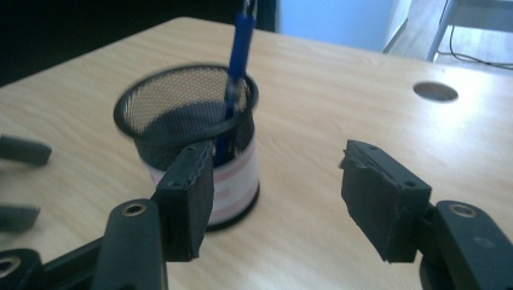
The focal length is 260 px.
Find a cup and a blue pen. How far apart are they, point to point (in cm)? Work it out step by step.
Cup: pixel (169, 109), depth ~ 19.9 cm
Blue pen: pixel (246, 16), depth ~ 15.3 cm
Difference across the image ~ 7.7 cm
Depth difference = 19.9 - 15.3 = 4.6 cm
Total distance = sqrt(difference across the image**2 + depth difference**2) = sqrt(7.7**2 + 4.6**2) = 9.0 cm
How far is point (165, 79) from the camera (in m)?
0.194
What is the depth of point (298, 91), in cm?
34.8
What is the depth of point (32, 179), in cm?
25.6
